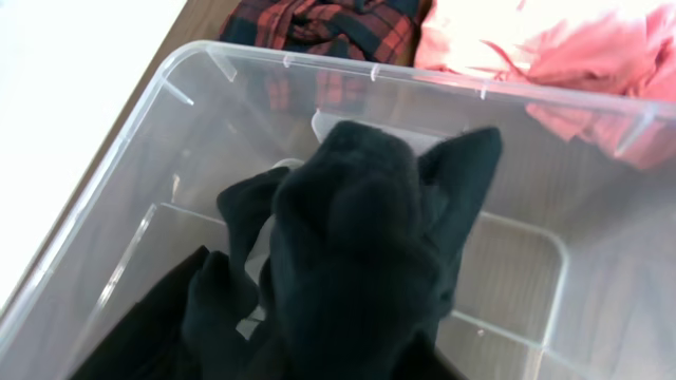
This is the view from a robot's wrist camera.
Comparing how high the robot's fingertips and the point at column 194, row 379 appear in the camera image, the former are higher.
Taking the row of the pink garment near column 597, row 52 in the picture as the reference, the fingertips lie below it.
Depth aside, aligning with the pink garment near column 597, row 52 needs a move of 17.2 cm right and 5.5 cm up.
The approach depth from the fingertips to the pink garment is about 17.5 cm.
